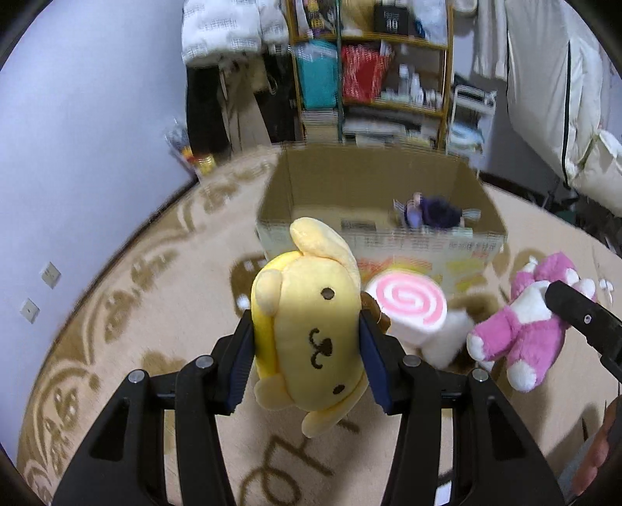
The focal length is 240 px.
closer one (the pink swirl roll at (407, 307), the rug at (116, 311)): The pink swirl roll
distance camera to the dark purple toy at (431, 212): 24 cm
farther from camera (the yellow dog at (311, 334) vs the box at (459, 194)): The box
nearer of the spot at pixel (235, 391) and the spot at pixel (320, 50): The spot at pixel (235, 391)
